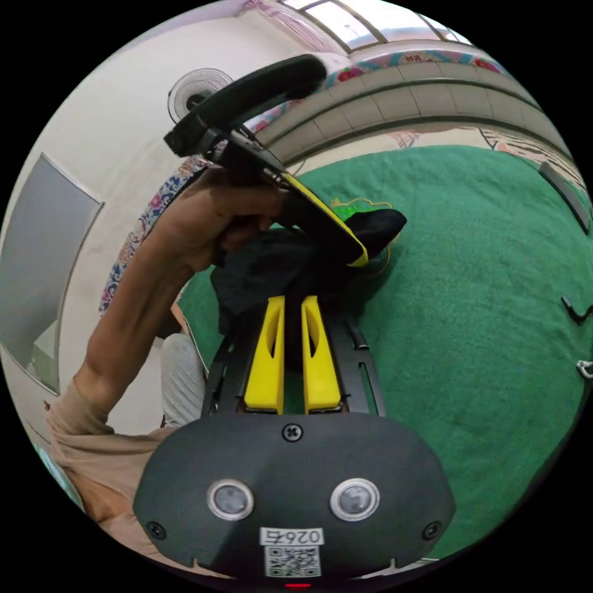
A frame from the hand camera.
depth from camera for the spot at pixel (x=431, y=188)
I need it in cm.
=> roughly 24.3 cm
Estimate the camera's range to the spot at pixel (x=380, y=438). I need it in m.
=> roughly 0.040 m
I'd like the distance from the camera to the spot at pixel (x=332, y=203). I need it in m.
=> roughly 0.419 m
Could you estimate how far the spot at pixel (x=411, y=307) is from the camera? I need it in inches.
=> roughly 8.2 in
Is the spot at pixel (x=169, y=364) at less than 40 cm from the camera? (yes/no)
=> no
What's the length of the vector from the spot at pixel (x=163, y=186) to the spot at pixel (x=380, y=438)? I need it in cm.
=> roughly 160.9 cm
